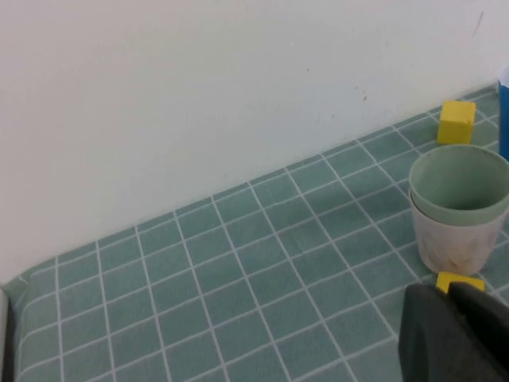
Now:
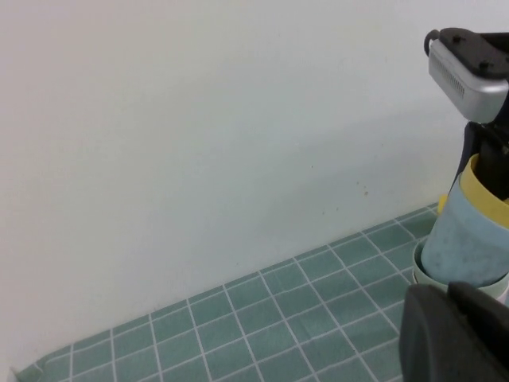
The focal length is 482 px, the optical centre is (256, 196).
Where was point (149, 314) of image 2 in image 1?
[135, 226]
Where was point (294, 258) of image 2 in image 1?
[286, 168]
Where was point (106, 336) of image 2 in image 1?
[91, 248]
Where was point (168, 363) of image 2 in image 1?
[156, 276]
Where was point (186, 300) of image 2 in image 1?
[173, 212]
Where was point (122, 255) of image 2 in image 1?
[102, 167]
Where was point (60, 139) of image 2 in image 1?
[20, 38]
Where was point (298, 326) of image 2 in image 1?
[289, 240]
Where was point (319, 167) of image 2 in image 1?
[314, 70]
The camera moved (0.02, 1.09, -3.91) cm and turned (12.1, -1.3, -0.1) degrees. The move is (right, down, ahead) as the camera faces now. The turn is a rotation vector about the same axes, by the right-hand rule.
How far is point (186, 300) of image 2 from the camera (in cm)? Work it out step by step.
In image 1: (173, 212)
Lens distortion: small
With the camera's turn undone = (173, 212) rotated by (-12.1, 1.3, 0.1) degrees = (182, 316)
Parallax in y = 316 − 300 = 16 px
Pixels from centre = 316 − 196 = 120 px
Depth = (focal length × move down − pixels from centre × move ahead) ÷ parallax = (482 × 1.09 − 120 × (-3.91)) ÷ 16 = (525.38 − (-469.2)) ÷ 16 = 994.58 ÷ 16 = 62.2 cm
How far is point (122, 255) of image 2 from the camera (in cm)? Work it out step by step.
In image 1: (102, 167)
Lens distortion: small
With the camera's turn undone = (102, 167) rotated by (-12.1, 1.3, 0.1) degrees = (113, 269)
Parallax in y = 269 − 255 = 14 px
Pixels from centre = 269 − 196 = 73 px
Depth = (focal length × move down − pixels from centre × move ahead) ÷ parallax = (482 × 1.09 − 73 × (-3.91)) ÷ 14 = (525.38 − (-285.43)) ÷ 14 = 810.81 ÷ 14 = 57.9 cm
